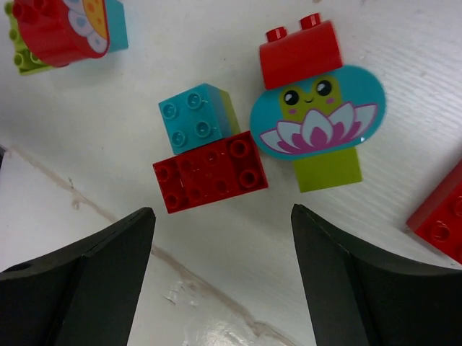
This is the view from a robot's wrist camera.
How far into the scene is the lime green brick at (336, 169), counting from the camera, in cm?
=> 14.1 cm.
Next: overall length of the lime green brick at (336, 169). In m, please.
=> 0.031 m.
